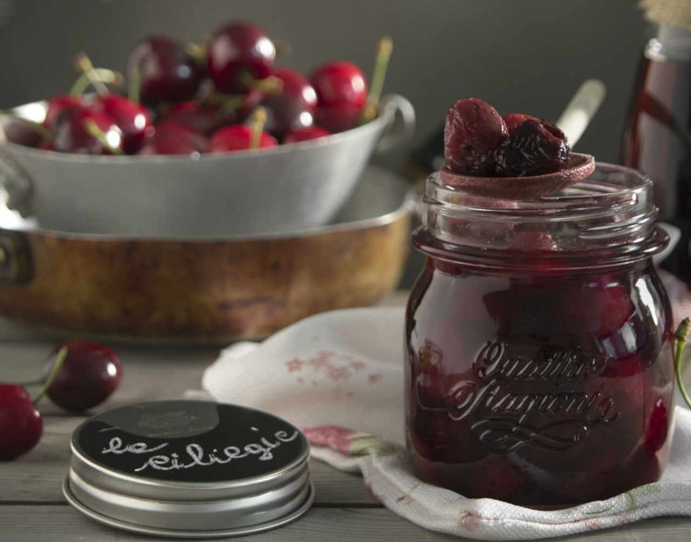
<question>Quick question, how long is the metal lid at (189, 468)? No need to be exact.</question>
<answer>3 in.</answer>
<question>Quick question, how long is the chalkboard label on lid at (189, 442)? No need to be exact.</question>
<answer>3 in.</answer>
<question>Any idea how far the dark cherry at (83, 375) is from the chalkboard label on lid at (189, 442)? No need to be exact.</question>
<answer>3 in.</answer>
